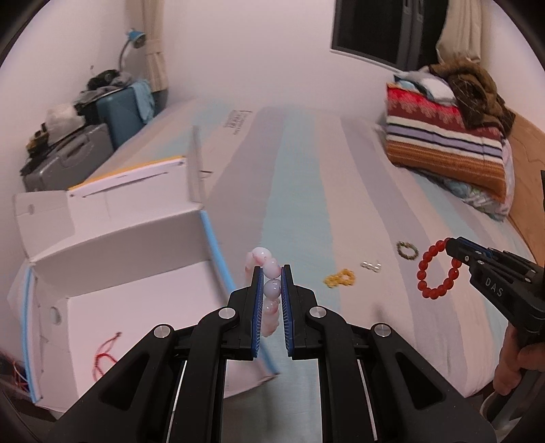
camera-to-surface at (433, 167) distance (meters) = 0.685
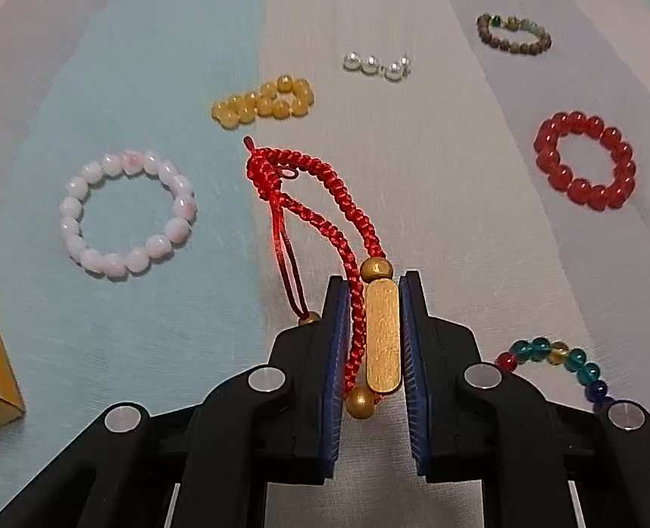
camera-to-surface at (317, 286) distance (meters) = 0.202
